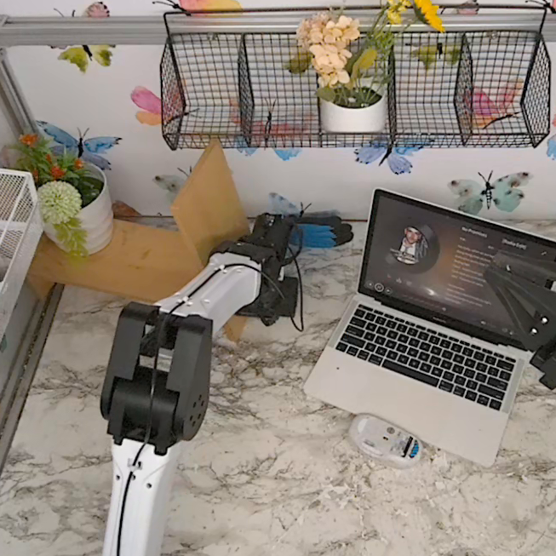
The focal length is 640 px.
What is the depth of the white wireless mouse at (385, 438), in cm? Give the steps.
True size ≈ 10.8 cm
Edge pixels: (350, 424), (420, 453)
Size in pixels = √((420 - 350)² + (453 - 424)²) = 76 px
Depth = focal length · true size / size in pixels = 640 · 10.8 / 76 = 90.9 cm
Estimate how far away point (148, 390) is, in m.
0.635
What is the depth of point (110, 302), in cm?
110.7
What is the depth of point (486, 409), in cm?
97.3
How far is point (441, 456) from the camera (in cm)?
93.3
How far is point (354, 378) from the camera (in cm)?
101.4
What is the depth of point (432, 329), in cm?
106.8
